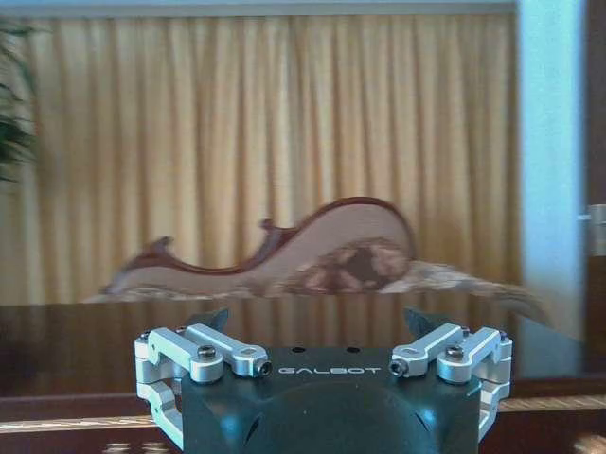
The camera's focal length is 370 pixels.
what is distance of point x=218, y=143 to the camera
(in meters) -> Approximately 2.537 meters
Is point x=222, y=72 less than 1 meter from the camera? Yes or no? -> No
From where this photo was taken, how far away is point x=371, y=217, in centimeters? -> Approximately 200.9 centimeters
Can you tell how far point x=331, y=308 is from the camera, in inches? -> Approximately 28.8 inches
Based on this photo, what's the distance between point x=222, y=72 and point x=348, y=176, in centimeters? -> Approximately 112.0 centimeters
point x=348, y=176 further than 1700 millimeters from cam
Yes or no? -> Yes
